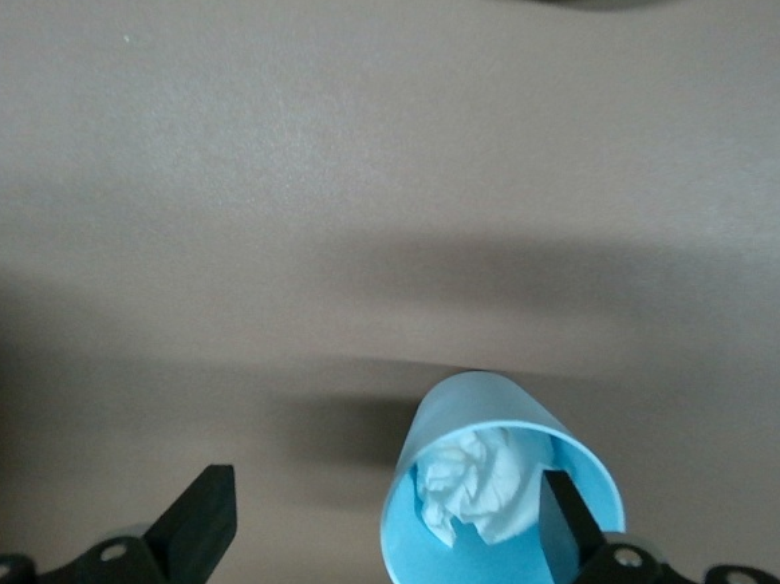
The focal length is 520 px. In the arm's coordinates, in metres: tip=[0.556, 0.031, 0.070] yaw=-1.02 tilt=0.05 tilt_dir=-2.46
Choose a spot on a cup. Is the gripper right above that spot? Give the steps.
Cup: at (475, 577)
Where the gripper would land: (388, 498)
Error right in the picture ≈ 0.029 m
Error up in the picture ≈ -0.040 m
Picture right, in the arm's axes = (cos(yaw), sin(yaw)) = (cos(-1.02), sin(-1.02)) = (0.523, -0.852)
Picture up, in the arm's axes = (-sin(yaw), cos(yaw)) = (0.852, 0.523)
Move = error right · picture right + error up · picture up = 0.029 · (0.523, -0.852) + (-0.040) · (0.852, 0.523) = (-0.019, -0.046) m
New position = tip + move = (0.556, 0.031) + (-0.019, -0.046) = (0.537, -0.015) m
Distance to move = √((-0.019)² + (-0.046)²) = 0.050 m
Lined up (within 0.02 m)? 0.050 ≥ 0.02, so no
